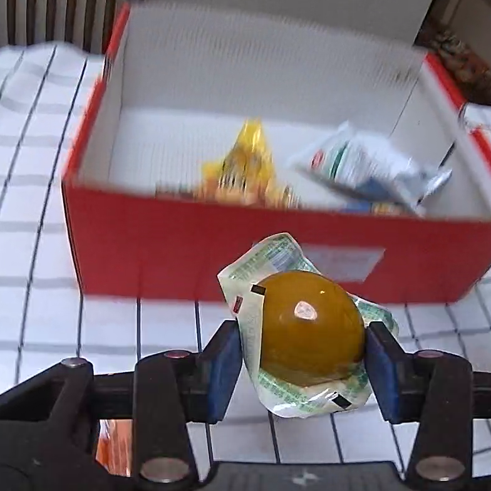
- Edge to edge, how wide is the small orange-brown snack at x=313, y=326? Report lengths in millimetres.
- It measures about 30 millimetres.
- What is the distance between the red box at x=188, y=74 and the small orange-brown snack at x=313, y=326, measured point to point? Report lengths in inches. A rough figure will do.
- They're about 12 inches apart.
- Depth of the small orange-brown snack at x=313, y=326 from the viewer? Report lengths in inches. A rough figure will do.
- About 5 inches.
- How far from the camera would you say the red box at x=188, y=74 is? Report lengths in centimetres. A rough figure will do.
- 39 centimetres, roughly.
